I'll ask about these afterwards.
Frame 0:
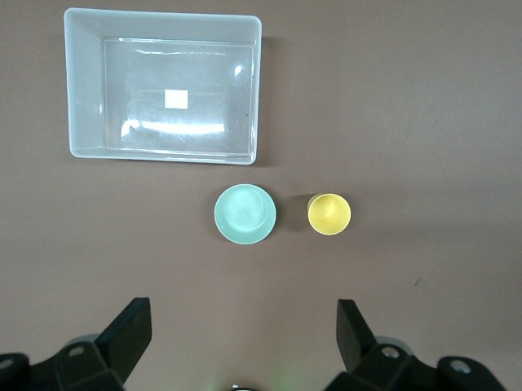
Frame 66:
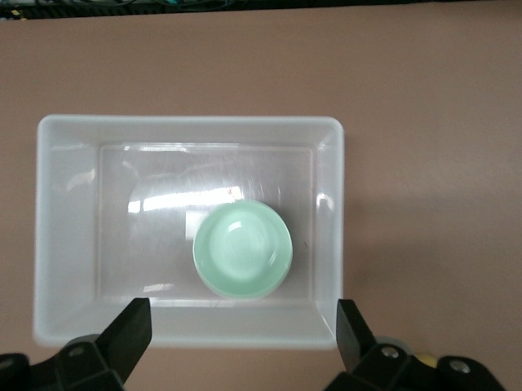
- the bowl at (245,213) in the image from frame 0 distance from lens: 659 mm.
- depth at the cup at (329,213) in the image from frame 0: 631 mm.
